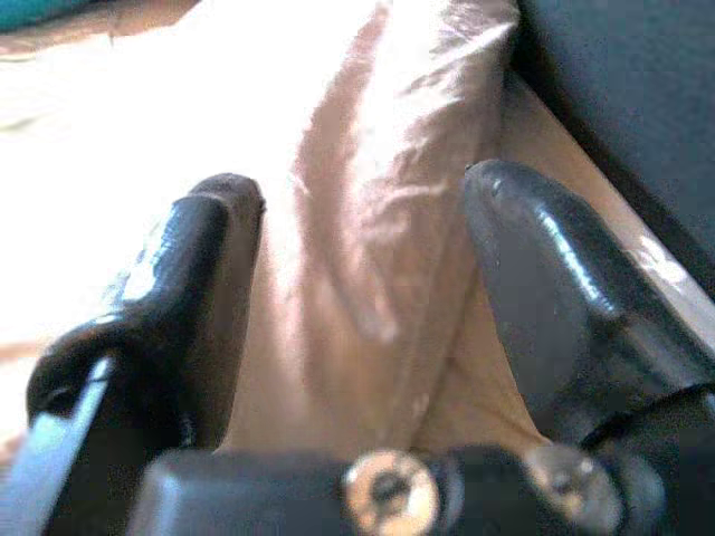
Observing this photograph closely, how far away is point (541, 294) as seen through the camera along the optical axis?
0.067 metres

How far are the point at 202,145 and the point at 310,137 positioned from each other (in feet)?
0.283

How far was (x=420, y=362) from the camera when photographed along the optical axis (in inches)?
9.08

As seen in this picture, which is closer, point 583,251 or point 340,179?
point 583,251

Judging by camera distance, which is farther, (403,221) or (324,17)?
(324,17)

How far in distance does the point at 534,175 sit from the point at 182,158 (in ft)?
0.943

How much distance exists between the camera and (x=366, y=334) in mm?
212

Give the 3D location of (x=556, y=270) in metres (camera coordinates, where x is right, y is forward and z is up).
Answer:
(0.028, 0.063, -0.001)

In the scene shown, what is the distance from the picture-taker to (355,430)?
0.639ft

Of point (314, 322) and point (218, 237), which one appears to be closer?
point (218, 237)

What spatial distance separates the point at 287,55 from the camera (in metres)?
0.381

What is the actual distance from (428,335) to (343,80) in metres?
0.200

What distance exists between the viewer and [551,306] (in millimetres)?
64

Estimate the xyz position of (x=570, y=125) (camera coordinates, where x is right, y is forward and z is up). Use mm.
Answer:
(197, 409, 124)

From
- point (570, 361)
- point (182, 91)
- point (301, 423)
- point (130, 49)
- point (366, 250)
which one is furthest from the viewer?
point (130, 49)

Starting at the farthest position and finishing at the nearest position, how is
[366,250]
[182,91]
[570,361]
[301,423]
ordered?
[182,91]
[366,250]
[301,423]
[570,361]

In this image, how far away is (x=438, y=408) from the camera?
0.264 meters

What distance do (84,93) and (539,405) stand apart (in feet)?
2.358

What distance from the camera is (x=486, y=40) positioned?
1.133 ft

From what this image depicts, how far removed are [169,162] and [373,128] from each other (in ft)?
0.479

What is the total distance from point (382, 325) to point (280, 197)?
92 millimetres

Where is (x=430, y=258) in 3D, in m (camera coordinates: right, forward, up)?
(0.042, 0.250, 0.002)

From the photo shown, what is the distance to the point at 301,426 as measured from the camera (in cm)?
18.4
